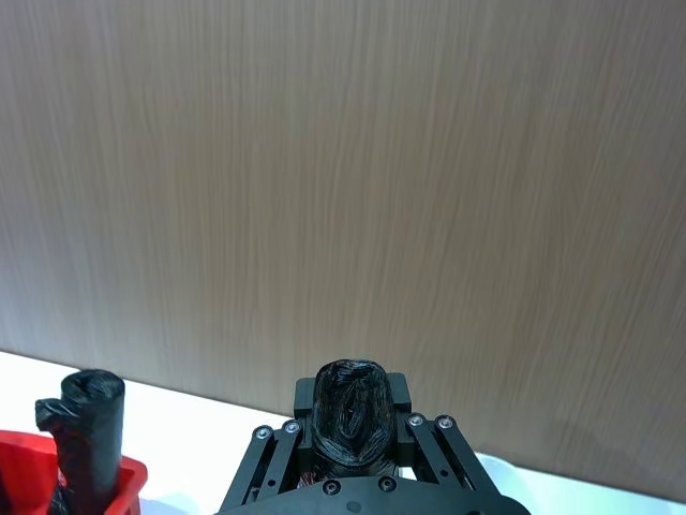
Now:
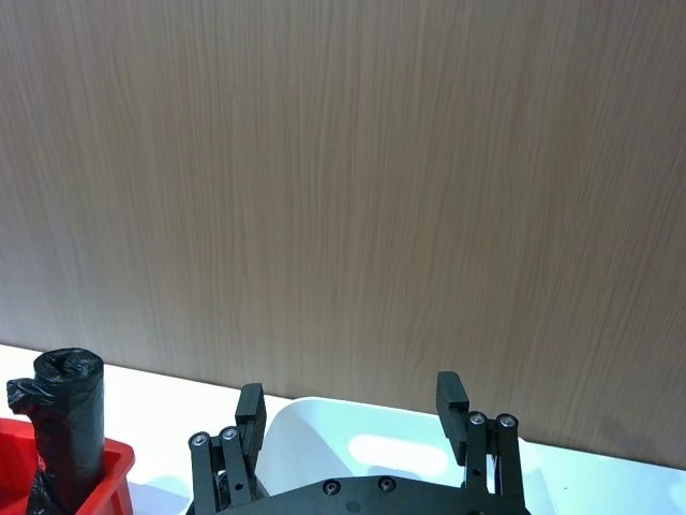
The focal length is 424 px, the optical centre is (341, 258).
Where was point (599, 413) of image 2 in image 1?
[592, 442]
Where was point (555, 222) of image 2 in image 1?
[555, 261]
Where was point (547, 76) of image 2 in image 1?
[551, 128]
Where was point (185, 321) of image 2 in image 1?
[195, 339]
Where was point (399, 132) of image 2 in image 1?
[410, 171]
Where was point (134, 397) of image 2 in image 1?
[142, 411]
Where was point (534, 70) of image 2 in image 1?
[539, 121]
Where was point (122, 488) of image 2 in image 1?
[135, 504]
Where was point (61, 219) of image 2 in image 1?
[79, 236]
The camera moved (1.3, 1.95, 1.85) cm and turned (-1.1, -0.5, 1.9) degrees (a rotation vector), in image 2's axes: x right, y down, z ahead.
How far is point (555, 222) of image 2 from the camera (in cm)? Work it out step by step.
Match in image 1: (555, 261)
Lens distortion: small
With the camera's turn undone = (555, 261) rotated by (1.1, 0.5, -1.9) degrees = (560, 246)
Parallax in y = 246 − 222 = 24 px
Pixels from centre = 246 − 258 = -12 px
Depth = (focal length × move down − pixels from centre × move ahead) / parallax = (424 × 1.95 − (-12) × 1.85) / 24 = (826.8 − (-22.2)) / 24 = 849 / 24 = 35.4 cm
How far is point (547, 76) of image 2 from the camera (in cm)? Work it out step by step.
Match in image 1: (551, 128)
Lens distortion: small
With the camera's turn undone = (551, 128) rotated by (1.1, 0.5, -1.9) degrees = (552, 111)
Parallax in y = 111 − 76 = 35 px
Pixels from centre = 111 − 258 = -147 px
Depth = (focal length × move down − pixels from centre × move ahead) / parallax = (424 × 1.95 − (-147) × 1.85) / 35 = (826.8 − (-271.95)) / 35 = 1098.75 / 35 = 31.4 cm
